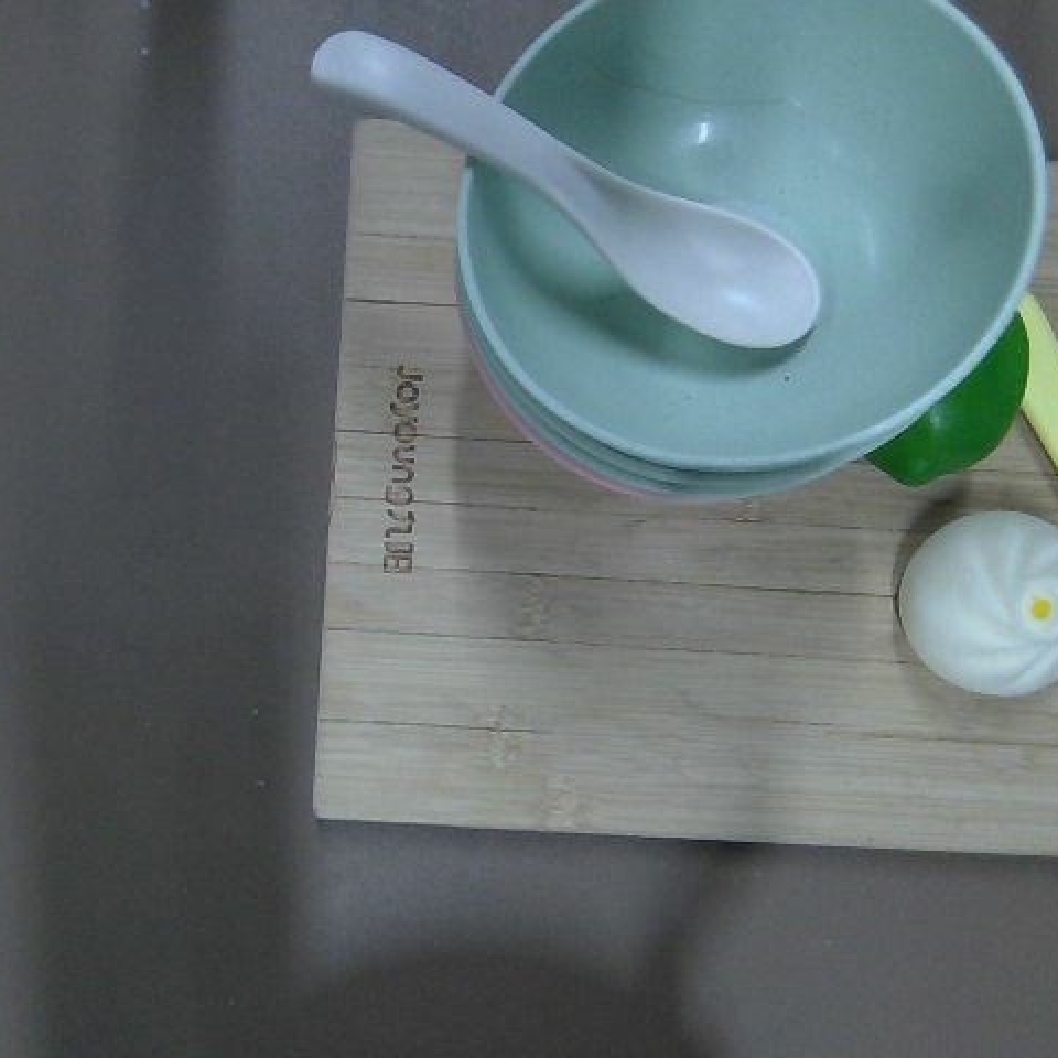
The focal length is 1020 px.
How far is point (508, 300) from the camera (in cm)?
27.7
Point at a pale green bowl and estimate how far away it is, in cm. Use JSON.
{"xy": [867, 126], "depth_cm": 27.5}
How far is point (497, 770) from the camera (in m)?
0.348
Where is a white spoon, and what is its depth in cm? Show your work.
Position in the image: (721, 274)
Edge pixels: (311, 69), (813, 320)
Span in the image = √((813 − 311)² + (320 − 69)²) = 561 px
Physical span ≈ 15.2 cm
Distance from the camera = focal length × physical span ÷ span in the image = 1020 × 15.2 ÷ 561 = 27.6 cm
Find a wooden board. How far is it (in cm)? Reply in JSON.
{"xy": [578, 655], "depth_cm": 35.0}
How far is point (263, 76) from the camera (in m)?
0.362
